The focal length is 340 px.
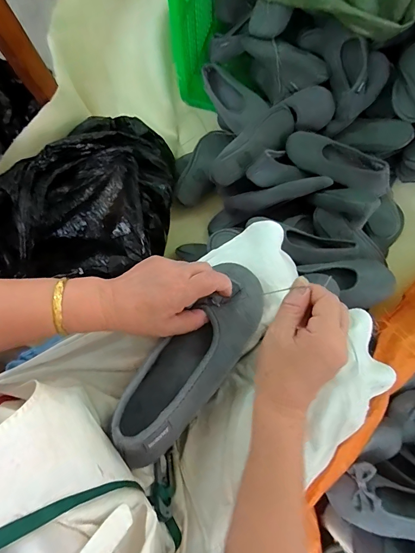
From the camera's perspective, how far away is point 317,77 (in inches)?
31.82

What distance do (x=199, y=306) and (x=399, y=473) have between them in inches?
19.60

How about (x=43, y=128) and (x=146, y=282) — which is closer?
(x=146, y=282)

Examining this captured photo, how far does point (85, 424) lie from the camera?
304 millimetres

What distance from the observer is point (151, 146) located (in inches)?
30.36

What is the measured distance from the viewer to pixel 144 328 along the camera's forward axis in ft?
1.135

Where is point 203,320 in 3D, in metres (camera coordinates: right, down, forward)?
(-0.004, 0.048, 0.375)

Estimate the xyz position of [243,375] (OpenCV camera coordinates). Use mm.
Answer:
(45, 126, 434)

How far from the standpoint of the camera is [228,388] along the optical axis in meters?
0.424

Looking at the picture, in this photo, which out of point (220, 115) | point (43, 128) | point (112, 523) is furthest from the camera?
point (220, 115)

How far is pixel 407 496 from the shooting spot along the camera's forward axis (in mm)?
557

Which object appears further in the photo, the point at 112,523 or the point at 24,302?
the point at 24,302

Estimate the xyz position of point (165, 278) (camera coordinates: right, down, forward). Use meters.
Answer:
(-0.042, 0.002, 0.341)

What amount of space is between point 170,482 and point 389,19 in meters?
0.929

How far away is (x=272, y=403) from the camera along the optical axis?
0.298 meters

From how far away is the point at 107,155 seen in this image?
644 mm

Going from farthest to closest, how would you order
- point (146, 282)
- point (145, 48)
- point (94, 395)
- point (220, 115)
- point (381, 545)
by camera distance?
point (145, 48)
point (220, 115)
point (381, 545)
point (94, 395)
point (146, 282)

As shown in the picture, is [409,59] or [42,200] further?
[409,59]

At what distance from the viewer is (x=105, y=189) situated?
681mm

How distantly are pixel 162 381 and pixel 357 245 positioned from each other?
516 mm

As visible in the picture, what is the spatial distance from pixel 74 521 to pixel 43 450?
0.050 metres

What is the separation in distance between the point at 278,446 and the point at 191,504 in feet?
0.480

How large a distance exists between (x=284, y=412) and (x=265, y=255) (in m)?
0.213
